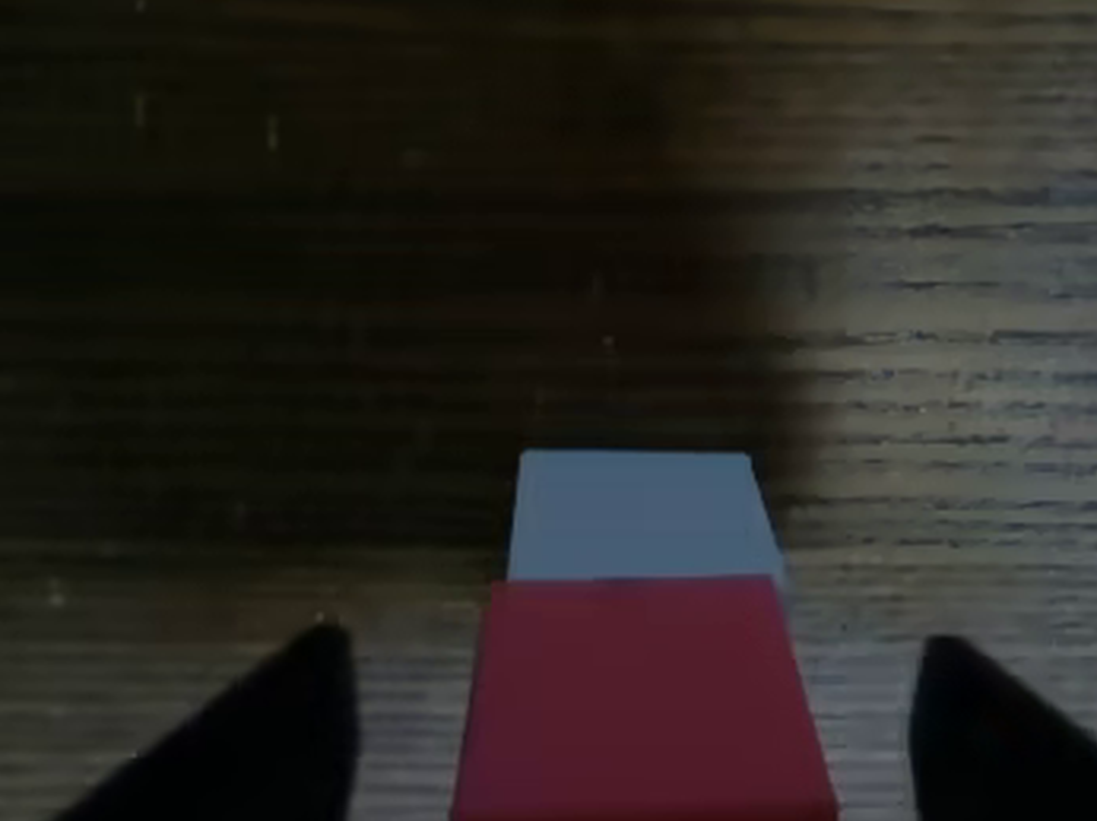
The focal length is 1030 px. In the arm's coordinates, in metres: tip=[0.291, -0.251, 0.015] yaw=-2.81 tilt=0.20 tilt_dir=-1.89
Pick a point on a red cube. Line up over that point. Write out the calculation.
Red cube: at (638, 752)
Spot straight below the gripper: (611, 555)
Offset right in the picture ~ 0.000 m
Offset up in the picture ~ 0.013 m, ignoring height (the point only appears below the landing spot because of the viewpoint)
Picture right, in the arm's axes = (cos(yaw), sin(yaw)) = (cos(-2.81), sin(-2.81)) = (-0.946, -0.326)
Picture up, in the arm's axes = (-sin(yaw), cos(yaw)) = (0.326, -0.946)
Move = offset right * picture right + offset up * picture up = 0.000 * (-0.946, -0.326) + 0.013 * (0.326, -0.946) = (0.004, -0.012) m
New position = tip + move = (0.291, -0.251) + (0.004, -0.012) = (0.295, -0.263) m
Length of the move = sqrt(0.004**2 + (-0.012)**2) = 0.013 m
Lined up already (within 0.02 m)? 0.013 < 0.02, so yes
